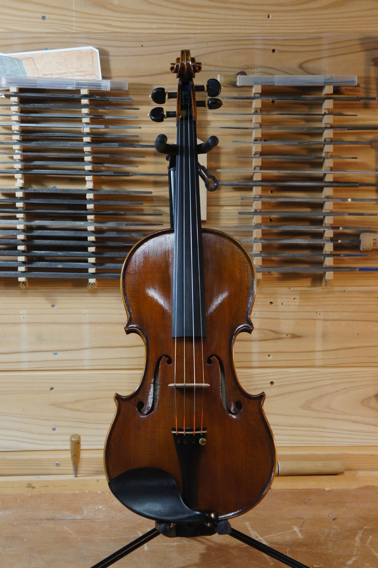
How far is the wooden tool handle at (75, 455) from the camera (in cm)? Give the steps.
Opposite edges: (75, 433), (75, 477)
Actual size ≈ 6.3 cm
Size in pixels = 477 - 433 = 44 px
Focal length ≈ 1290 px
Depth = focal length × actual size / size in pixels = 1290 × 6.3 / 44 = 184.7 cm
